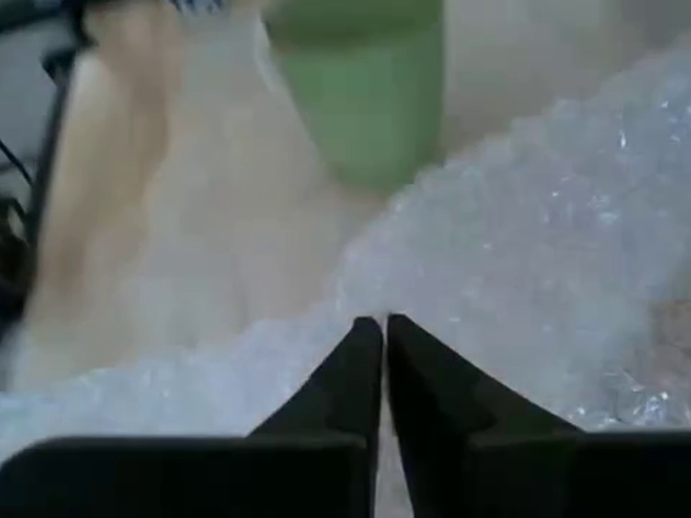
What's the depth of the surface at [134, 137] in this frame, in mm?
approximately 375 mm
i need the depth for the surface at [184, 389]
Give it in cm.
approximately 23.6 cm
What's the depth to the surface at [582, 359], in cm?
approximately 20.3 cm
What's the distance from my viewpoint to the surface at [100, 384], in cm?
approximately 24.5 cm
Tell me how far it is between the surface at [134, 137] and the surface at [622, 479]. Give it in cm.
approximately 40.7 cm
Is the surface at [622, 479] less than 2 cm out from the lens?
nope
